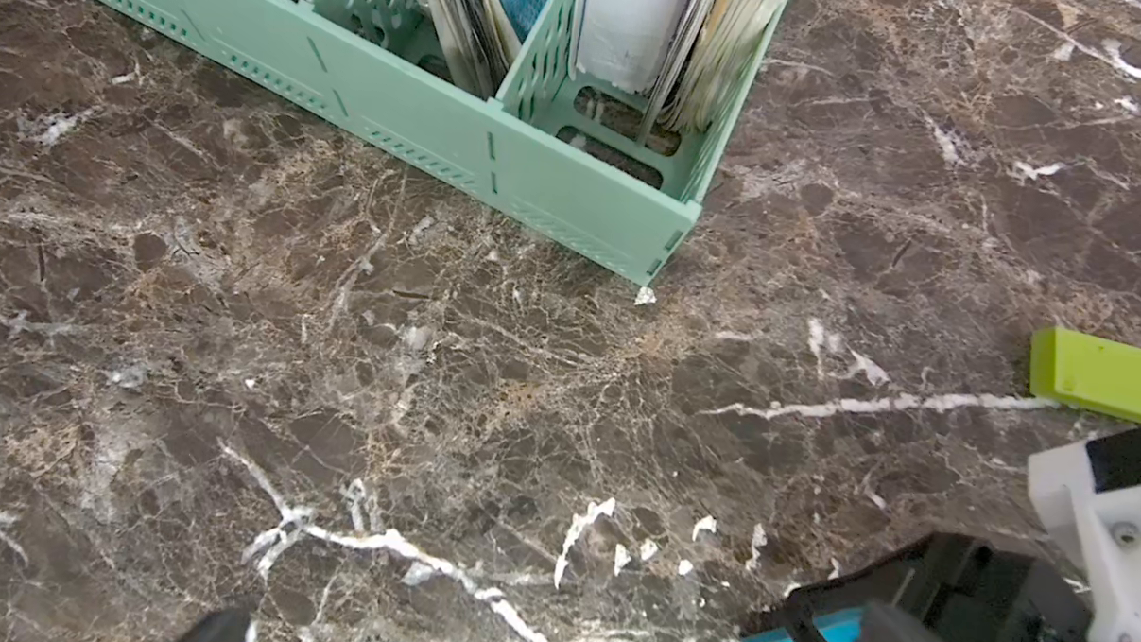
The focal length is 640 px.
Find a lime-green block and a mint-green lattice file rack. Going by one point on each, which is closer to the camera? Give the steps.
Lime-green block: at (1096, 373), depth ≈ 29.4 cm
Mint-green lattice file rack: at (334, 8), depth ≈ 25.5 cm
Depths: 25.5 < 29.4
Closer to the camera: mint-green lattice file rack
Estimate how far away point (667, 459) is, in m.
0.292
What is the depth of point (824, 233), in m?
0.321
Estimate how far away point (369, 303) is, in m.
0.303
